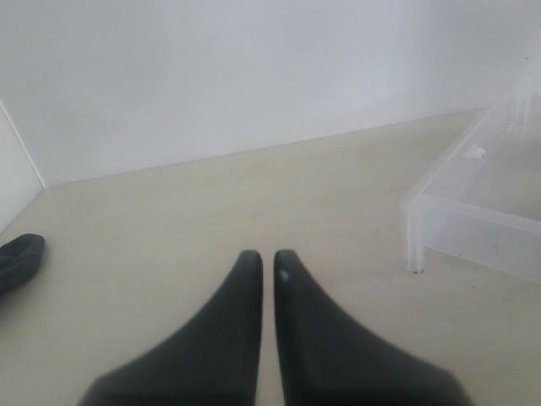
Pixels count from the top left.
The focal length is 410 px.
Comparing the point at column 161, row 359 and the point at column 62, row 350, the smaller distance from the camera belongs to the point at column 161, row 359.
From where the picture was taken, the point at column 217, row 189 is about 24.3 in away.
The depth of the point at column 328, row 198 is 20.9 in.
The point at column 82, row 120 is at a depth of 27.1 in.
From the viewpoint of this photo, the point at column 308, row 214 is 19.9 in away.
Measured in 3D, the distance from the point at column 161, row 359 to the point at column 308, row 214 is 17.6 in.
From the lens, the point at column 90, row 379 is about 14.1 in away.
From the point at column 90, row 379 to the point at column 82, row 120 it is 17.9 in.
